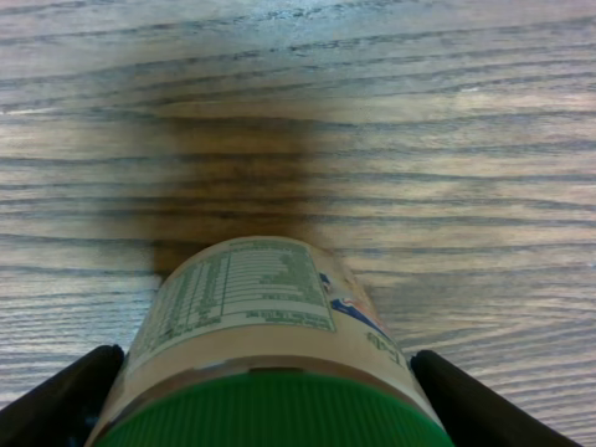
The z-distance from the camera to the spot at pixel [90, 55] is 9.6 centimeters.
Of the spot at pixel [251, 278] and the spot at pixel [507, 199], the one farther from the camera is the spot at pixel [507, 199].
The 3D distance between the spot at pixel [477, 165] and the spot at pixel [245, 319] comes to 8.1 centimeters.
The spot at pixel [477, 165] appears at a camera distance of 11.6 centimeters.
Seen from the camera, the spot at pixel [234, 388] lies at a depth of 6.0 centimeters.
